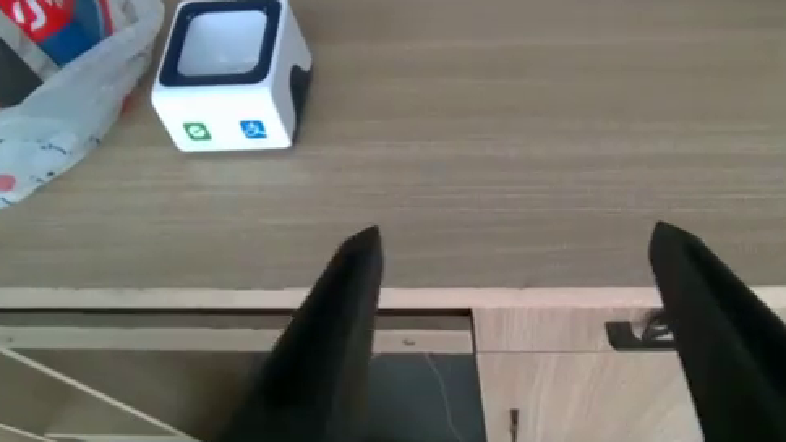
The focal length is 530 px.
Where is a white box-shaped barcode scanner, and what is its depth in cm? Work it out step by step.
Pixel: (229, 85)
Edges: (157, 77), (310, 71)
Size in pixels = √((310 − 157)² + (77 − 71)²) = 153 px
True size ≈ 12.0 cm
Depth = focal length × true size / size in pixels = 530 × 12.0 / 153 = 41.6 cm
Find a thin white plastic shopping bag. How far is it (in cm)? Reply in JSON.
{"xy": [36, 127], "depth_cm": 39.5}
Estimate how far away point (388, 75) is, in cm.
48.9
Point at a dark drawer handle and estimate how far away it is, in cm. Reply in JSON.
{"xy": [642, 331], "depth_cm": 43.6}
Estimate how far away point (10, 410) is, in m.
0.875
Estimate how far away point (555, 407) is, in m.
0.652
